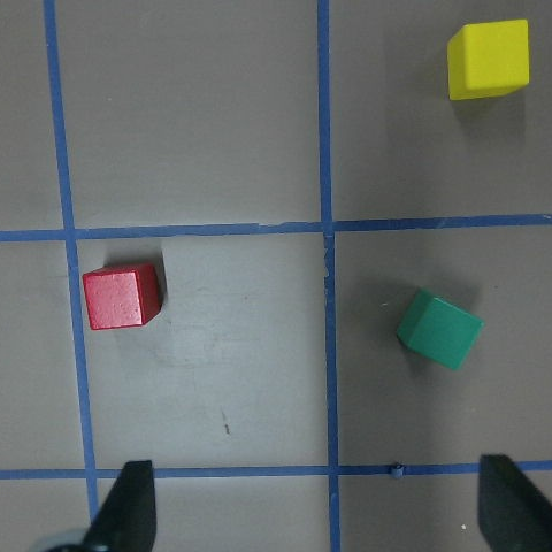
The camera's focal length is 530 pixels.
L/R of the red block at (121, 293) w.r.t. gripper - left
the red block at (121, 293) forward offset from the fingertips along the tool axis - 278 mm
